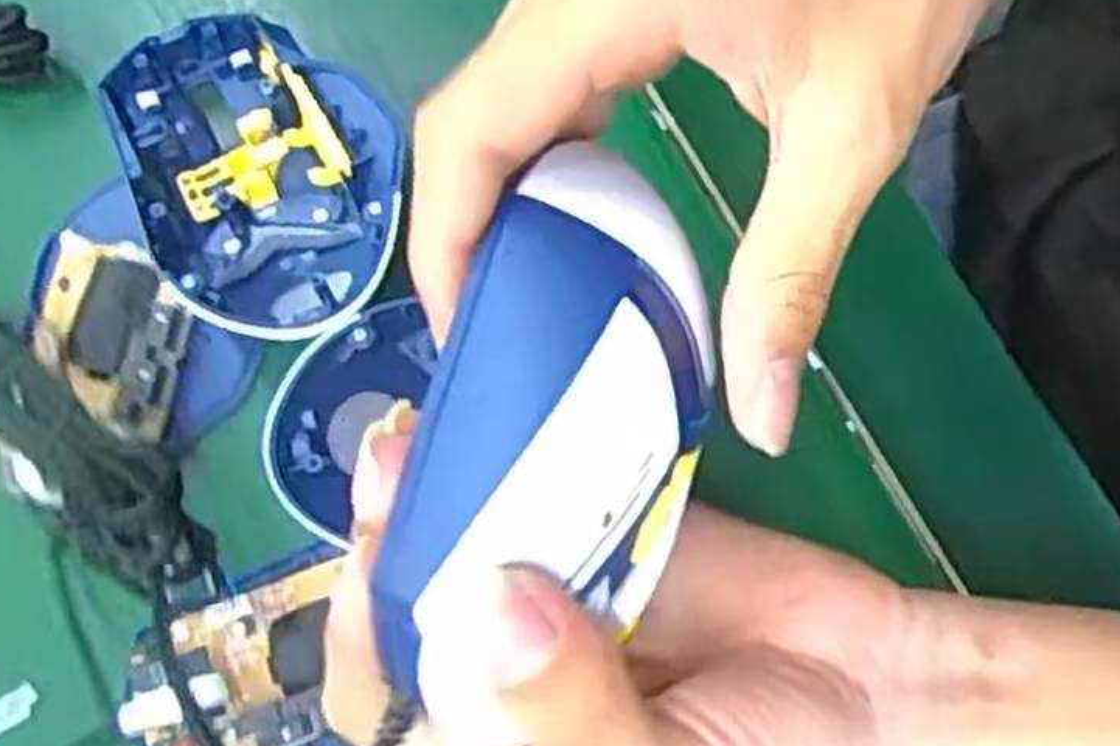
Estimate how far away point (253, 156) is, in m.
0.323
